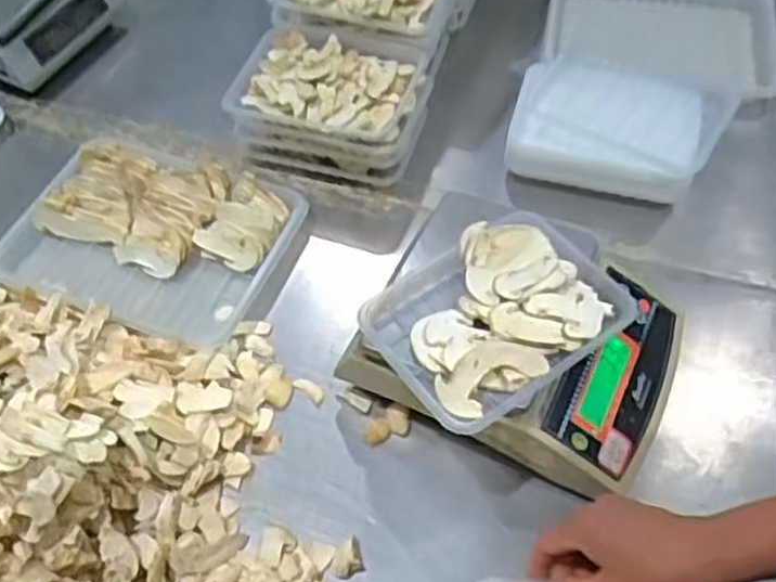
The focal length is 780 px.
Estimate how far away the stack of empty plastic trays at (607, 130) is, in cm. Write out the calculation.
Edges: (514, 109), (714, 148)
Actual span ≈ 21.4 cm
Span in pixels = √((714 - 514)² + (148 - 109)²) = 204 px
Depth = focal length × actual span / span in pixels = 780 × 21.4 / 204 = 81.8 cm
